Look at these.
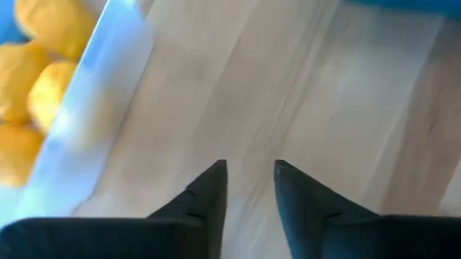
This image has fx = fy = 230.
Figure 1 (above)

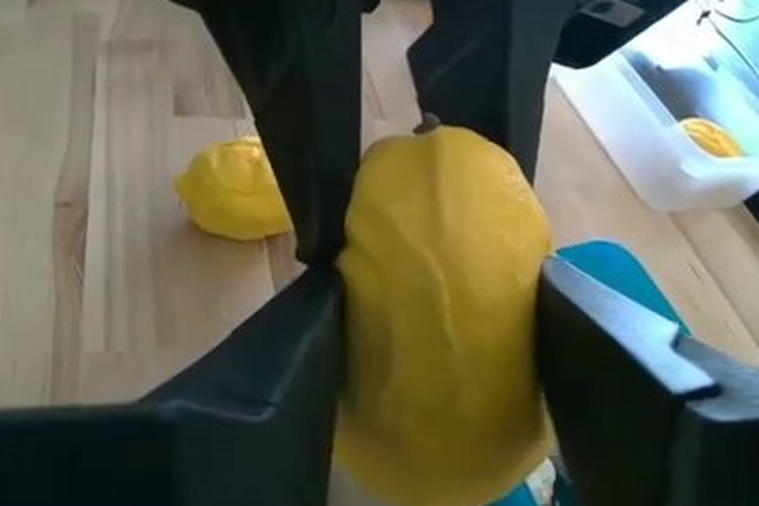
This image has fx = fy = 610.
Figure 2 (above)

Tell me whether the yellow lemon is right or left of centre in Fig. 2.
left
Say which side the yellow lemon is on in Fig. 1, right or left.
left
